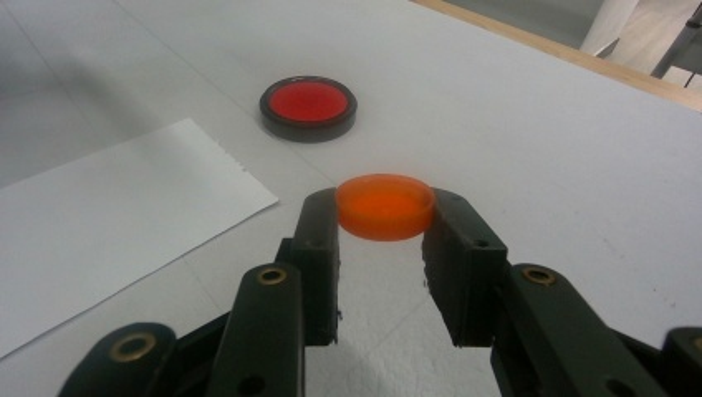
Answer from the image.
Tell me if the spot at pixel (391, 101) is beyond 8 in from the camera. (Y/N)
Y
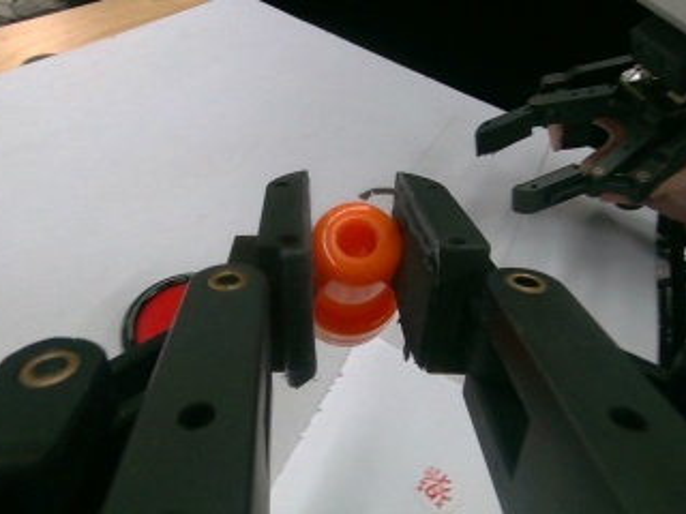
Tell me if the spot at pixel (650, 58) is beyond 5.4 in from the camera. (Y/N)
Y
